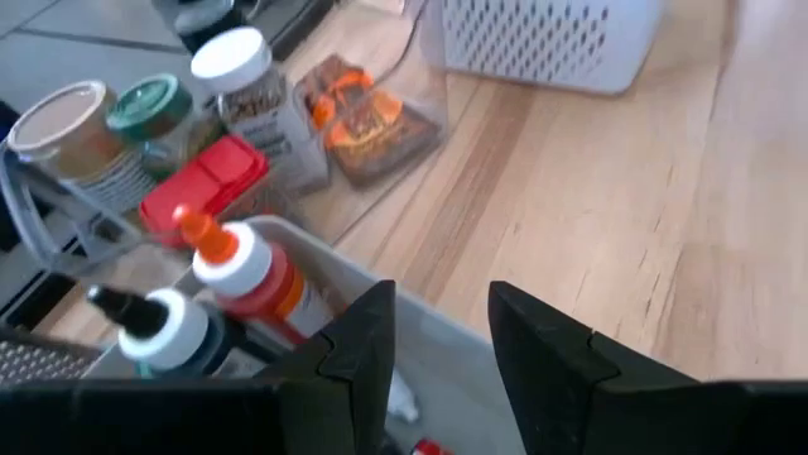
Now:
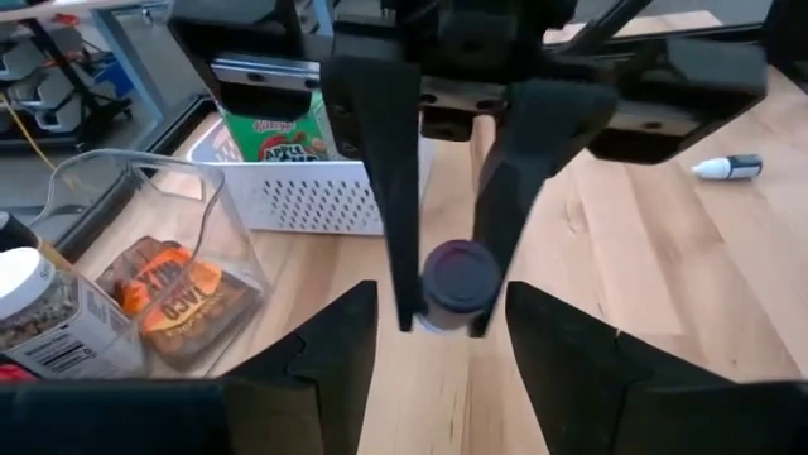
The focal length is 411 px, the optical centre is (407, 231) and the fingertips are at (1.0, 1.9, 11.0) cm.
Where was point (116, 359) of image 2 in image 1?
[307, 161]
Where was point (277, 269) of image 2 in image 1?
[459, 111]
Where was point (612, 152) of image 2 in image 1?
out of view
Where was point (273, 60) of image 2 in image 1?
out of view
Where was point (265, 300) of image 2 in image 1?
[444, 139]
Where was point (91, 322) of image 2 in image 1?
[293, 117]
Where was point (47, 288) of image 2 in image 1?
[265, 73]
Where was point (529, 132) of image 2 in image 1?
out of view
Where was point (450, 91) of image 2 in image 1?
out of view
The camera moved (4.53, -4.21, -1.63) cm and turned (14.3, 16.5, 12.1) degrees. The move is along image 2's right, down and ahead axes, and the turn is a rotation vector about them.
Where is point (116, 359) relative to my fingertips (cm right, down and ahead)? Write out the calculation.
Same point in image 1: (307, 161)
Lens distortion: small
Without the rotation = (307, 161) rotated by (-14.3, -16.5, -12.1) degrees = (166, 301)
Shift in y = 301 − 359 = -58 px
Pixels from centre = 301 − 231 = 70 px
Depth = (focal length × move down − pixels from centre × move ahead) / shift = (411 × (-4.21) − 70 × (-1.63)) / (-58) = (-1730.31 − (-114.1)) / (-58) = -1616.21 / (-58) = 27.9 cm
Right of the camera ≈ -20.0 cm
Down from the camera ≈ 8.8 cm
From the fingertips = (right, down, depth) − fingertips = (-20.0, 8.8, 27.9) − (1.0, 1.9, 11.0) = (-21.0, 6.9, 16.9) cm
Between the fingers? no
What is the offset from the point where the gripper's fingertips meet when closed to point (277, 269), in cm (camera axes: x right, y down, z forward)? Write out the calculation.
Same point in image 1: (459, 111)
Lens distortion: small
Without the rotation = (459, 111) rotated by (-14.3, -16.5, -12.1) degrees = (325, 220)
Shift in y = 220 − 269 = -49 px
Pixels from centre = 220 − 231 = -11 px
Depth = (focal length × move down − pixels from centre × move ahead) / shift = (411 × (-4.21) − (-11) × (-1.63)) / (-49) = (-1730.31 − 17.93) / (-49) = -1748.24 / (-49) = 35.7 cm
Right of the camera = (x − centre x) × depth / focal length = (277 − 407) × 35.7 / 411 = -11.3 cm
Down from the camera = (y − centre y) × depth / focal length = (269 − 231) × 35.7 / 411 = 3.3 cm
From the fingertips = (right, down, depth) − fingertips = (-11.3, 3.3, 35.7) − (1.0, 1.9, 11.0) = (-12.3, 1.4, 24.7) cm
Between the fingers? no
